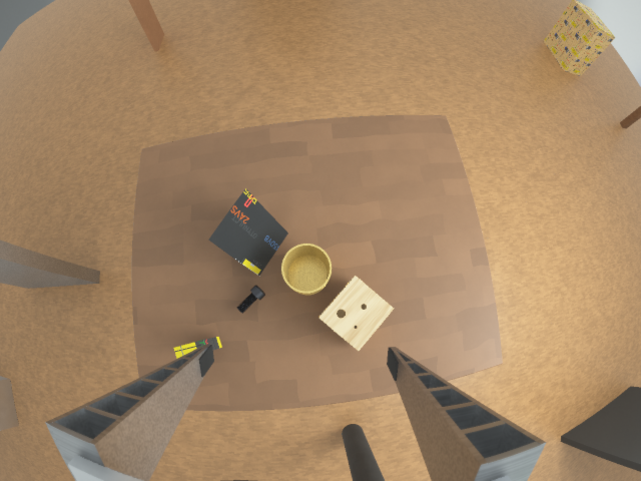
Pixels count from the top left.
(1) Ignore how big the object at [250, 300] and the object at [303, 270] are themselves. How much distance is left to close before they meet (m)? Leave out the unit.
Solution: 0.04
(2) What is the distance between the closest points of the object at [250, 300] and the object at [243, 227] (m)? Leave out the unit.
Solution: 0.02
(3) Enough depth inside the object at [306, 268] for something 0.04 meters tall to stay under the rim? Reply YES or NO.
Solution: YES
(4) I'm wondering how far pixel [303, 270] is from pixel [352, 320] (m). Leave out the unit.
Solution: 0.13
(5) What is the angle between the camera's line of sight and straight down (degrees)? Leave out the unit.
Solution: 14
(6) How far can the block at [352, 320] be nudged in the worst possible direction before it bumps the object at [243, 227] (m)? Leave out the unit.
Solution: 0.12
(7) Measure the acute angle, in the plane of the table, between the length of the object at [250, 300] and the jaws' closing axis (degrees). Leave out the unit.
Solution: 46
